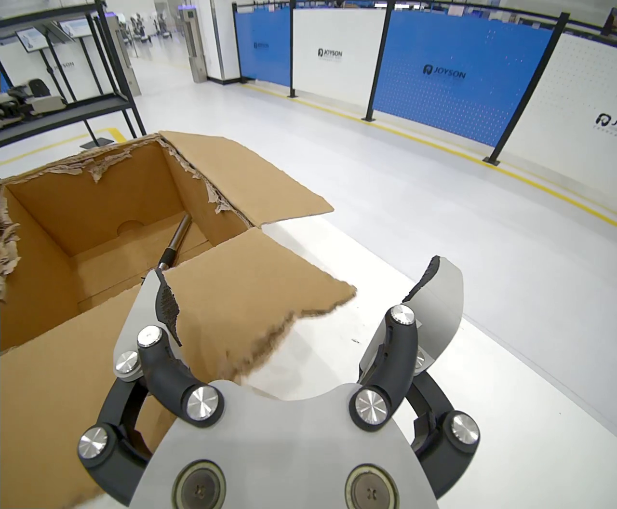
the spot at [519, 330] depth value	1011 mm
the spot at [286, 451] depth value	51 mm
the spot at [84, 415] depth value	119 mm
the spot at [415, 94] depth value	2379 mm
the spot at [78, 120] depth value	1001 mm
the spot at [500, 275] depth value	1227 mm
